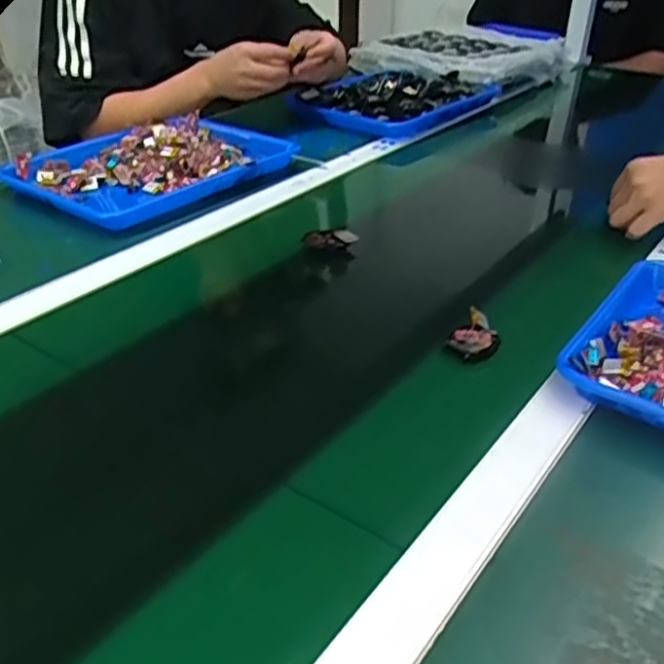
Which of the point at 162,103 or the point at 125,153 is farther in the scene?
the point at 162,103

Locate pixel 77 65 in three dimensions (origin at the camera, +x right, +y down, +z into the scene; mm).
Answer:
(-381, -399, 1070)

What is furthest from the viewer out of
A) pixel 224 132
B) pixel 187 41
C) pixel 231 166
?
pixel 187 41

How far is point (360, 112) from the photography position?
44.60 inches

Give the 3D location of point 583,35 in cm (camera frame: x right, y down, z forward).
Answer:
(53.4, -62.9, 152.9)

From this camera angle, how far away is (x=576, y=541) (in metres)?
0.431

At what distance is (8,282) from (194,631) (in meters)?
0.421

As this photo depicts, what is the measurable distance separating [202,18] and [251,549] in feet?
3.288

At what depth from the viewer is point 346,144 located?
1052 mm

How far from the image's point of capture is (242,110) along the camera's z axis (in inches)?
45.39

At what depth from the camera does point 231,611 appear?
17.73 inches

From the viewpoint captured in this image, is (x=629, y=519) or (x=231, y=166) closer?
(x=629, y=519)

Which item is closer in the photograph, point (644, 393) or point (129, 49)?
point (644, 393)

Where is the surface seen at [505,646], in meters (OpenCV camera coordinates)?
(0.089, 0.162, 0.367)

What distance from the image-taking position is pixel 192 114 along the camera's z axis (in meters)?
1.055

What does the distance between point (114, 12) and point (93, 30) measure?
4.1 centimetres

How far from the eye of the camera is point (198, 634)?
17.75 inches

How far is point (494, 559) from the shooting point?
416mm

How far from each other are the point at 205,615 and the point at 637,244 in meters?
0.594

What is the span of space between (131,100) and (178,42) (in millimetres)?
143

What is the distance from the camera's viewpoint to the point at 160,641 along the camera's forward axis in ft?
1.484

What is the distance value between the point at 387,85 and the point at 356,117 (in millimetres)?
121

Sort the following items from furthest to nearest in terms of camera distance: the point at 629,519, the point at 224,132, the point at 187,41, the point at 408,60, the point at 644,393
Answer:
the point at 408,60 > the point at 187,41 > the point at 224,132 > the point at 644,393 > the point at 629,519
